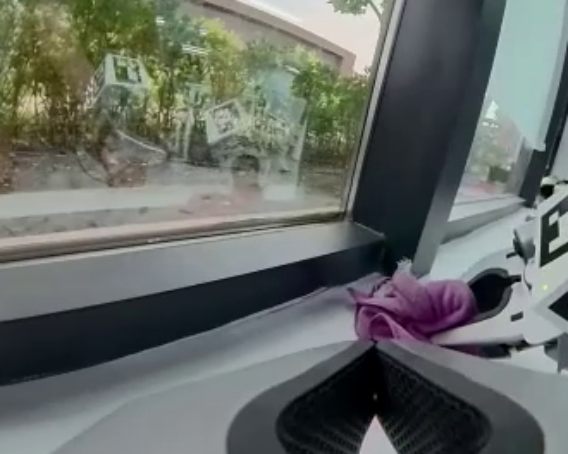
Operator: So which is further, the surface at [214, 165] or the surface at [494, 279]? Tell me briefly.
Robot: The surface at [214, 165].
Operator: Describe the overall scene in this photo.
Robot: A crumpled purple cloth lies on a pale surface beside a dark-framed window, with a dark, textured gripper in the foreground. Green bushes and part of a building can be seen outside. At the right edge is some white and black equipment with a bold black-and-white pattern on it.
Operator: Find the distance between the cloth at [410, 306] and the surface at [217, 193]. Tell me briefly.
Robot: Estimated: 22 centimetres.
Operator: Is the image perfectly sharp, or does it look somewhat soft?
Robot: It looks somewhat soft, with fine details slightly blurred.
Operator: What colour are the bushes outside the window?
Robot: Green
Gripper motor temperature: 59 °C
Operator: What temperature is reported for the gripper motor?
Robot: 59 °C
